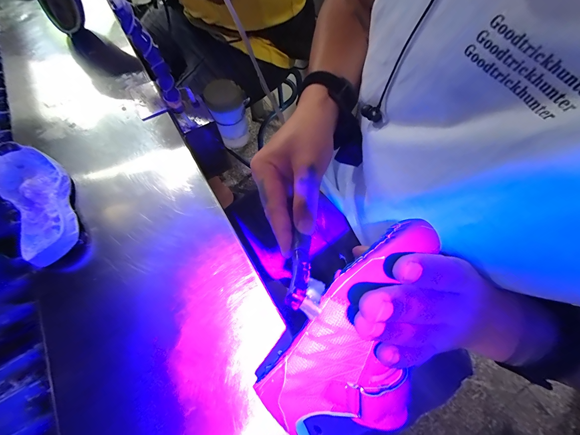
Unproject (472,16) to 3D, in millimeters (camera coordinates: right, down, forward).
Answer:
(112, -124, 155)

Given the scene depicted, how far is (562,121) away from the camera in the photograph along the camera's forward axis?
13.4 cm

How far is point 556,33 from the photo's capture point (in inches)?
5.10

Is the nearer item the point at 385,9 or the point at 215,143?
the point at 385,9

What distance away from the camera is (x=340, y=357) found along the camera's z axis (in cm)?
17.4

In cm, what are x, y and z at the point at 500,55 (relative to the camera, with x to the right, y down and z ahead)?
(12.5, -9.6, 14.9)

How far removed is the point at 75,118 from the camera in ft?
1.408

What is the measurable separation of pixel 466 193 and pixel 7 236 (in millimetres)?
600

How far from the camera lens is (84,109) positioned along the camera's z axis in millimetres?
441

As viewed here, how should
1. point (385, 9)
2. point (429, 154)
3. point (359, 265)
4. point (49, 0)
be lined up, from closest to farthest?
point (359, 265) < point (429, 154) < point (385, 9) < point (49, 0)

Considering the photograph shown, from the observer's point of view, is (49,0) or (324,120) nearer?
(324,120)

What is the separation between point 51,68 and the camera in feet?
1.634

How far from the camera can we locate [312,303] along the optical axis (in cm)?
17.9

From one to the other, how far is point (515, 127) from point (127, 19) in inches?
17.06

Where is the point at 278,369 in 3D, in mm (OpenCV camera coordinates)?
(-9, 122, 201)

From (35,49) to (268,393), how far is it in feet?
2.552

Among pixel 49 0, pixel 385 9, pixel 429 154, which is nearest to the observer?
pixel 429 154

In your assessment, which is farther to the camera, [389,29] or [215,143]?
[215,143]

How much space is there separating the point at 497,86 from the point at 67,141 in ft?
1.822

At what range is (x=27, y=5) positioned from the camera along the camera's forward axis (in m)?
0.596

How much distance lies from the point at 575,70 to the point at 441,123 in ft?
0.223

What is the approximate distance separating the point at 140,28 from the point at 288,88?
2.127ft

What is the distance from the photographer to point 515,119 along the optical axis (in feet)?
0.500
